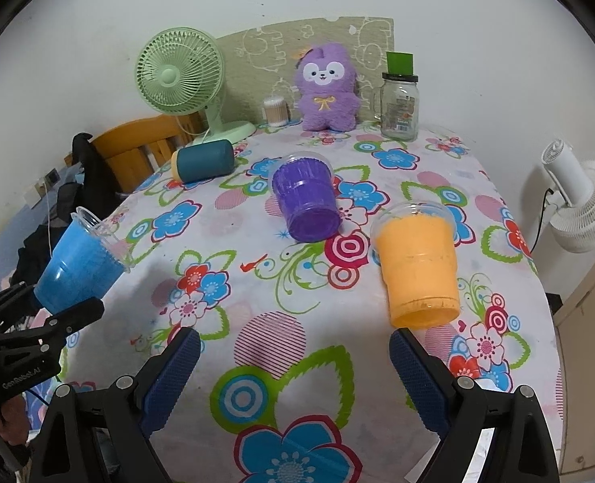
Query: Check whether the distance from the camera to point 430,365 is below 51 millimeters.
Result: No
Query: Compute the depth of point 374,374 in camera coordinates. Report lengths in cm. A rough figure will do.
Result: Approx. 15 centimeters
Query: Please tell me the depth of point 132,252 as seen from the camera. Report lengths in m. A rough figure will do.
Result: Approx. 0.30 meters
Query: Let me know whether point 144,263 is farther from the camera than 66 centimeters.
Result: No
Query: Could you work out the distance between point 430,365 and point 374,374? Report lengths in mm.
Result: Approx. 92 millimeters
